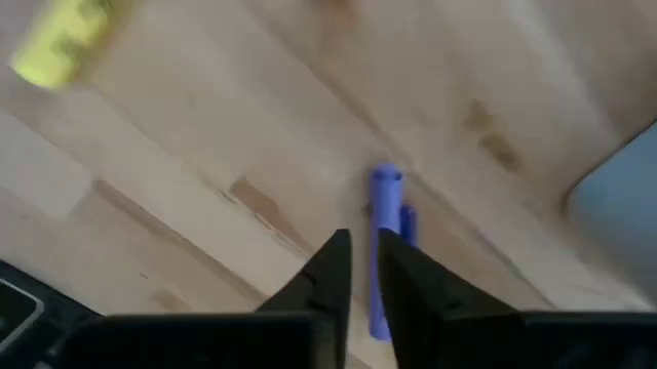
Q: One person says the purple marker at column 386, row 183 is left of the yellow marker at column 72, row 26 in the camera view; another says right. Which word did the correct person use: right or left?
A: right
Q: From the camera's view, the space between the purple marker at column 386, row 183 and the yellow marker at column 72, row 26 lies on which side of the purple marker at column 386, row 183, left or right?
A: left
